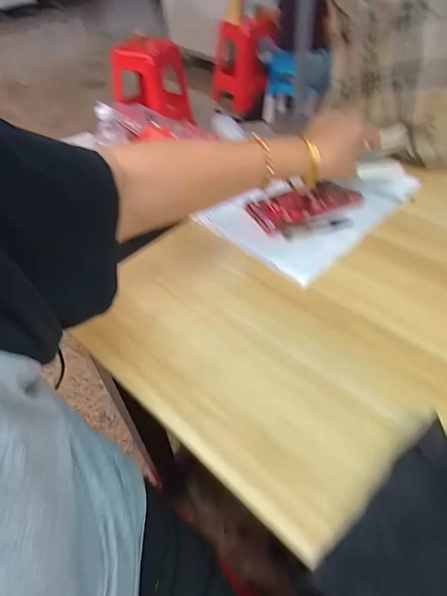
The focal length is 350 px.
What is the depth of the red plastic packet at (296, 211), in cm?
51.3
